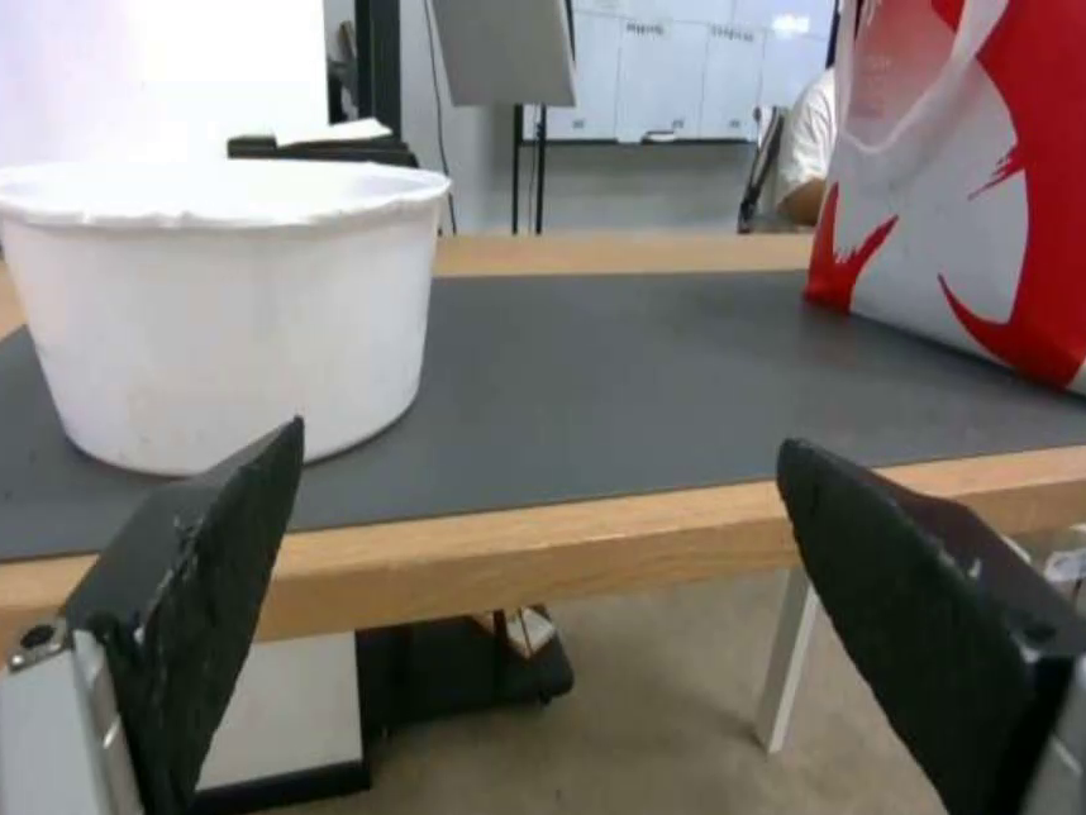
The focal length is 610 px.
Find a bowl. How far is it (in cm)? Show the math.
Pixel: (219, 322)
Edge pixels: (26, 320), (427, 311)
Apparent size = √((427 - 26)² + (320 - 311)²) = 401 px
Actual size ≈ 18.6 cm
Distance = focal length × actual size / apparent size = 610 × 18.6 / 401 = 28.3 cm
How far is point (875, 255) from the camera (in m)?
0.502
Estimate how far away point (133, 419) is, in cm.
27.5
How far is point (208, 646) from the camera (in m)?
0.092
